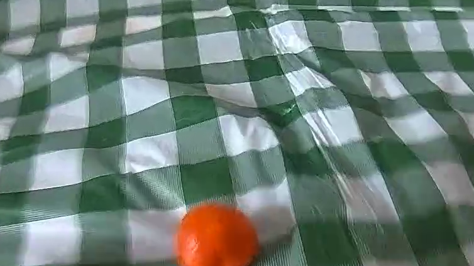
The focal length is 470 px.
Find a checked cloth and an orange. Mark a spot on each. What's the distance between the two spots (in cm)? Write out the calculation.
Checked cloth: at (386, 9), depth ≈ 42.0 cm
Orange: at (215, 239), depth ≈ 21.0 cm
Difference across the image ≈ 23.4 cm
Depth difference = 42.0 - 21.0 = 21.0 cm
Straight-line distance = sqrt(difference across the image^2 + depth difference^2) = sqrt(23.4^2 + 21.0^2) = 31.4 cm
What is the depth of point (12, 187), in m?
0.254
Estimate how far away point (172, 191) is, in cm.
25.1
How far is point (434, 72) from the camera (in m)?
0.359
